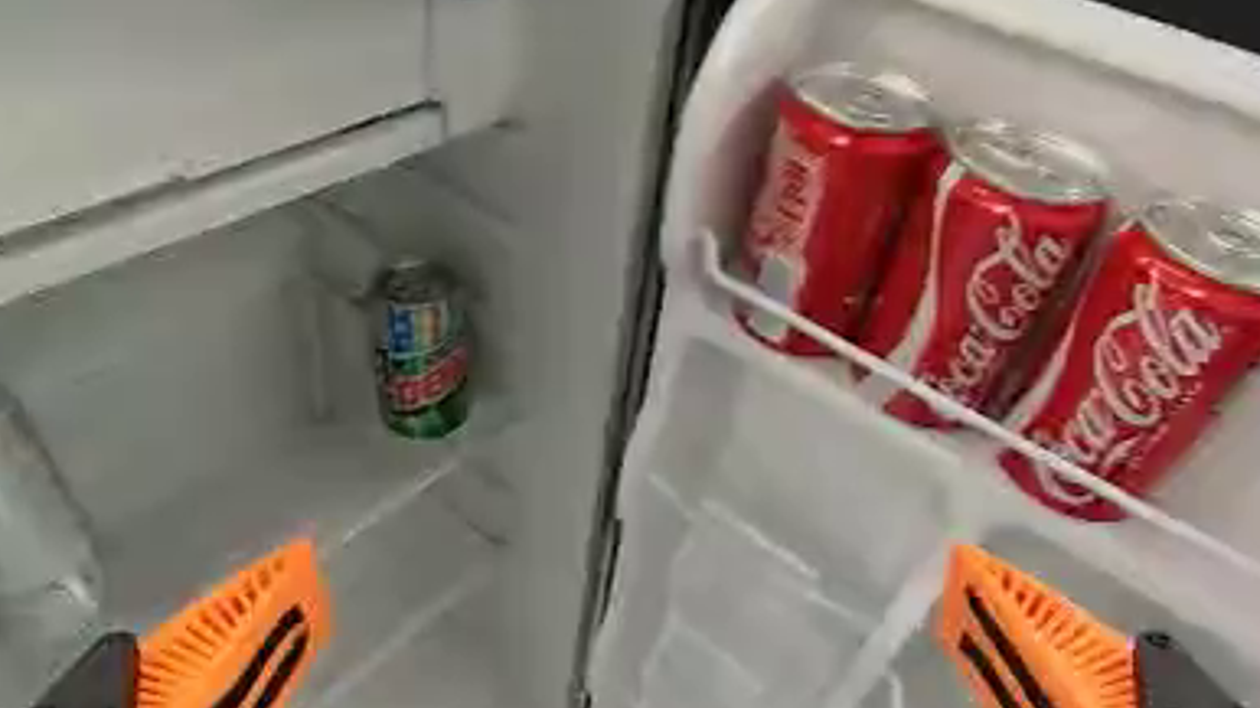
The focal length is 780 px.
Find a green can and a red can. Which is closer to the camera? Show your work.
Green can: at (419, 321), depth ~ 48.9 cm
Red can: at (990, 246), depth ~ 24.8 cm
Comparison: 24.8 < 48.9
Closer to the camera: red can
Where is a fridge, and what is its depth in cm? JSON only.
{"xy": [40, 60], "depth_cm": 24.7}
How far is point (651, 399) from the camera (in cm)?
38.8
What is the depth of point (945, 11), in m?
0.267
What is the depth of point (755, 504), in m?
0.398
